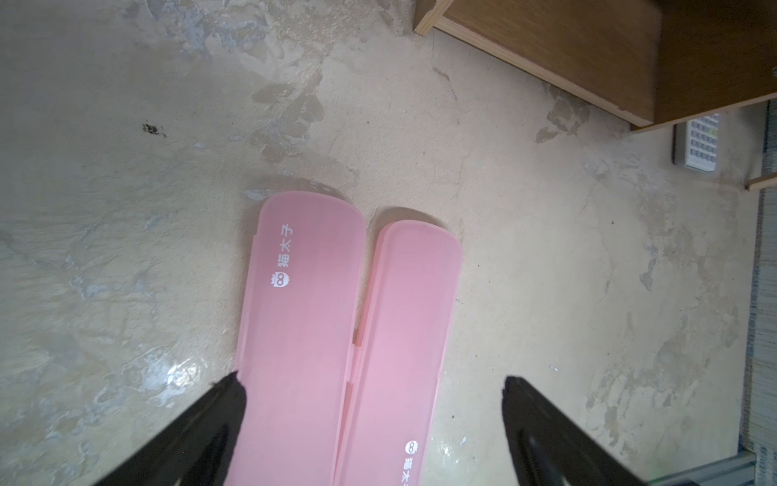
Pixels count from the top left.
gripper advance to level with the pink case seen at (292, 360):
6 centimetres
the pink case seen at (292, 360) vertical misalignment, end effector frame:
down: 6 centimetres
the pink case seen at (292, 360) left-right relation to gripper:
left
